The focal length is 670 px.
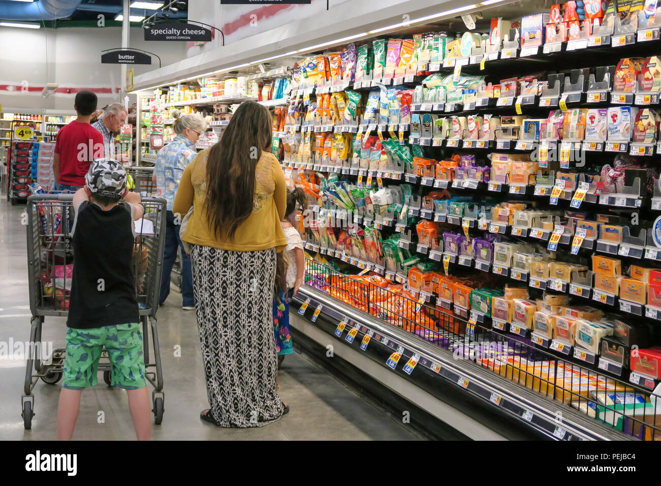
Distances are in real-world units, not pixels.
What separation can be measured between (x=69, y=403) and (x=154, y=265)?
98 cm

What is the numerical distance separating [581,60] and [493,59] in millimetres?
514

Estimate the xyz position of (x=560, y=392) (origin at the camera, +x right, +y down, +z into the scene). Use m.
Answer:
(1.02, 0.66, 2.98)

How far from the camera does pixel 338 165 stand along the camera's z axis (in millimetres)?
5398

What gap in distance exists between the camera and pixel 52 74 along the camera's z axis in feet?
73.2

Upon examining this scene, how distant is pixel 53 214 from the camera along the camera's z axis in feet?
11.4

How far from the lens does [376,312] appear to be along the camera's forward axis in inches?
173

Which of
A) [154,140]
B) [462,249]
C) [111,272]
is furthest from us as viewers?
[154,140]

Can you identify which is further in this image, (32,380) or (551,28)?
(32,380)

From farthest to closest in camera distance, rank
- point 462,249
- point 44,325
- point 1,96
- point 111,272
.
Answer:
point 1,96 > point 44,325 > point 462,249 > point 111,272

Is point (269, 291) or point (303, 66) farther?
point (303, 66)

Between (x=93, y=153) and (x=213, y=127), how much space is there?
335cm

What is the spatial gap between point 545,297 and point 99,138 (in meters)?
3.92

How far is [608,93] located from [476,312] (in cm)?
140

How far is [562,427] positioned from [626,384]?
31 centimetres

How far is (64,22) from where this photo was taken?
22.4m

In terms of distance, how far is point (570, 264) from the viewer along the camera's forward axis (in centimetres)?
342

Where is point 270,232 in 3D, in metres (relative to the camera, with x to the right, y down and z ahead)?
(-0.31, -0.05, 3.46)

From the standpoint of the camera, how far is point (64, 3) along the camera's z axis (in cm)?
1551

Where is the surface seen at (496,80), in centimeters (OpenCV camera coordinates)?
(105, -103, 425)

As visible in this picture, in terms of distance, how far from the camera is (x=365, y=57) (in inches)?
196

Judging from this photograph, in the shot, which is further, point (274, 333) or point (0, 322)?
point (0, 322)

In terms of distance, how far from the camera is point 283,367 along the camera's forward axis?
467 cm
